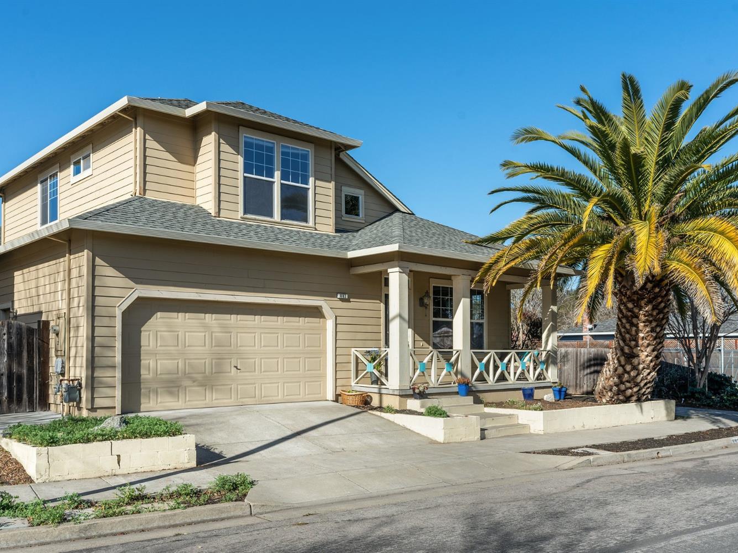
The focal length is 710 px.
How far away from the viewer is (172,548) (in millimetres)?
6942

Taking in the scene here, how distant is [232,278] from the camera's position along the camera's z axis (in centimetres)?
1482

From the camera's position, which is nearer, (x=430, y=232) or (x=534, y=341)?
(x=430, y=232)

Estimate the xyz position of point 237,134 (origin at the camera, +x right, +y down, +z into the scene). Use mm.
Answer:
(-2969, -3226, 16030)

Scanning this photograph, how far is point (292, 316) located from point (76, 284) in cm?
474

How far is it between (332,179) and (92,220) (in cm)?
665

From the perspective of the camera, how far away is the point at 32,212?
65.3 ft

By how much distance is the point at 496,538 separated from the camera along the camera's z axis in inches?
281

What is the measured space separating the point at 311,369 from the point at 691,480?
8305mm

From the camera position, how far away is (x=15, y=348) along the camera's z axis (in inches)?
535

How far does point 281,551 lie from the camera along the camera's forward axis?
22.1 feet

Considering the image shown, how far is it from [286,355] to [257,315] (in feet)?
3.76

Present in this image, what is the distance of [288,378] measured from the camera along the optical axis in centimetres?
1574

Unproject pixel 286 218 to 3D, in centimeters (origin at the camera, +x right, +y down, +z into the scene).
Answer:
(-197, -138, 1683)

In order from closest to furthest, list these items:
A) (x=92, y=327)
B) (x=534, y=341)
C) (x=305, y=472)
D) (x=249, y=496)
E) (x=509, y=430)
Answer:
(x=249, y=496), (x=305, y=472), (x=92, y=327), (x=509, y=430), (x=534, y=341)

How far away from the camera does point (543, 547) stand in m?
6.77

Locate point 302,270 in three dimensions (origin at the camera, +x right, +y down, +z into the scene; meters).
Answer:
(-1.50, -0.13, 16.03)

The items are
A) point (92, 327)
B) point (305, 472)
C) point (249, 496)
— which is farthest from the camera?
point (92, 327)

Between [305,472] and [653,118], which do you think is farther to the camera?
[653,118]

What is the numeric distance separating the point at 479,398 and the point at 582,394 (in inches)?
314

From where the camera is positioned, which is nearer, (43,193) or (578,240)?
(578,240)

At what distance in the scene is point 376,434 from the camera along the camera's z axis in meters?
13.8

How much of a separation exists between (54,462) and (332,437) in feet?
17.1
